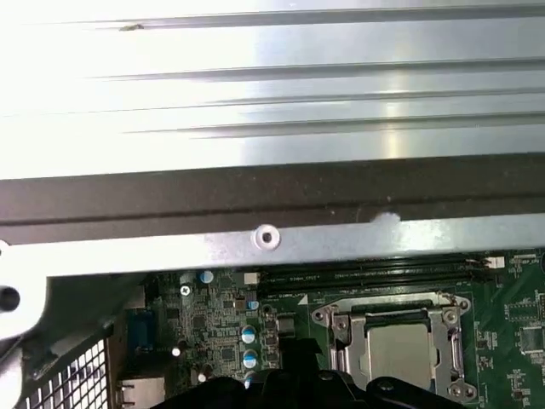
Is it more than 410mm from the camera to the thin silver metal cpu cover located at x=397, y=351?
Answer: No
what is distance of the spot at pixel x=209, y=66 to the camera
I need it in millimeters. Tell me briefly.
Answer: Close to 236mm.
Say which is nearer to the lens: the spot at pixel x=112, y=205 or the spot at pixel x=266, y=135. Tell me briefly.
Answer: It looks like the spot at pixel x=112, y=205 is nearer.
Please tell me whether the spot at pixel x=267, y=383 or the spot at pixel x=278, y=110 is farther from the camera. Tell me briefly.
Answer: I'd go with the spot at pixel x=278, y=110.
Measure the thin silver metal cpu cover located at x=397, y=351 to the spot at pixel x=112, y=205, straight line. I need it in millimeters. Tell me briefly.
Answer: Close to 198mm.
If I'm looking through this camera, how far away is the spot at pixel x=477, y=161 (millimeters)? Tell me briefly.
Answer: 64mm from the camera.
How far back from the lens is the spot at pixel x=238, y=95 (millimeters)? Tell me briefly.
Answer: About 237mm from the camera.
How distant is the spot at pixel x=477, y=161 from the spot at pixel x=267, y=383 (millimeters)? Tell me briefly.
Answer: Best guess: 90mm.
